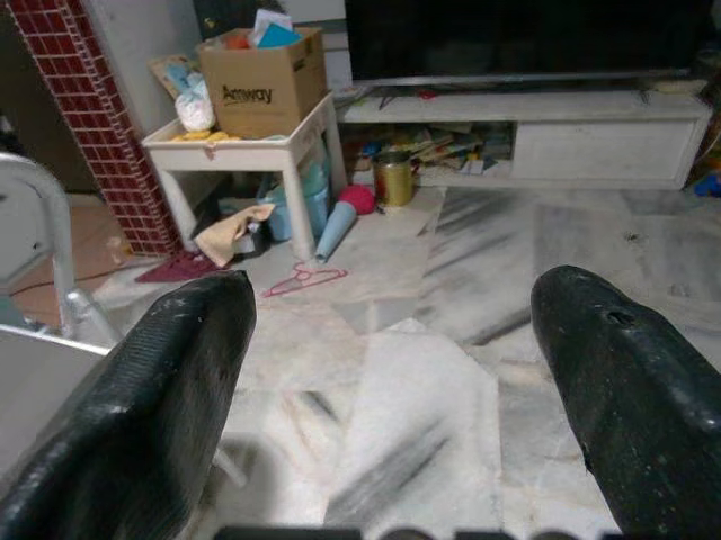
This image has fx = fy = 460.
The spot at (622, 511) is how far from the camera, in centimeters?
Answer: 7.2
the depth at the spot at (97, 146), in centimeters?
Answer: 130.2
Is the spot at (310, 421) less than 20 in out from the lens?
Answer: Nope
